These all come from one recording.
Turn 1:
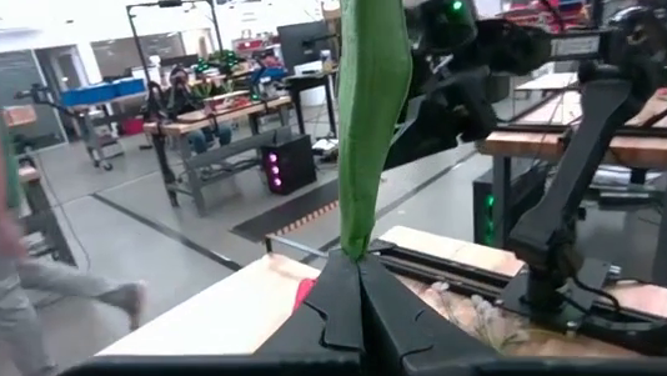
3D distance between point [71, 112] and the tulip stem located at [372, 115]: 21 ft
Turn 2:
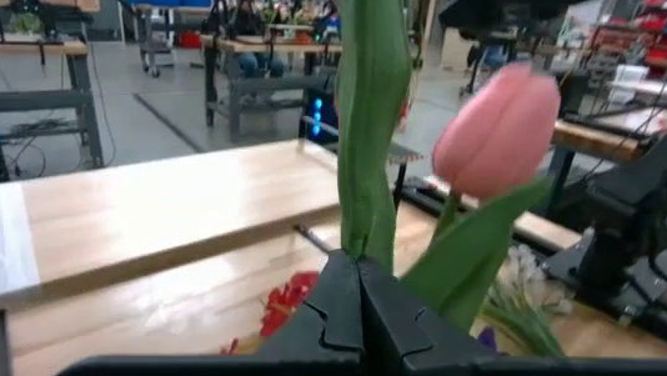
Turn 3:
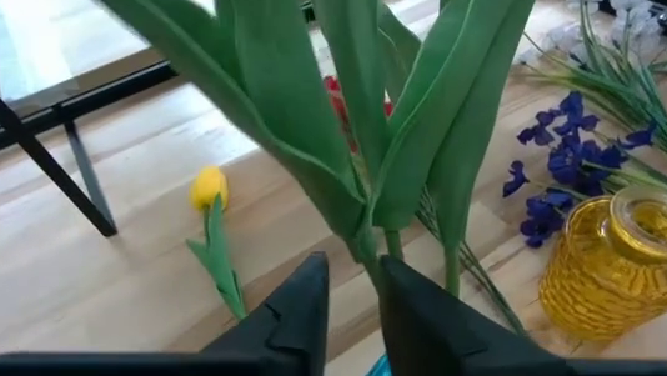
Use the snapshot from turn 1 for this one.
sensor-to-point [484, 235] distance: 7 ft
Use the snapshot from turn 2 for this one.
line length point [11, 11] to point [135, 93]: 7 ft
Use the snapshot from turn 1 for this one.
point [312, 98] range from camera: 16 ft
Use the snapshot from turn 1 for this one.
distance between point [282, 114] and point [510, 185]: 9 ft
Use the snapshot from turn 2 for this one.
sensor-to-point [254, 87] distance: 12 ft
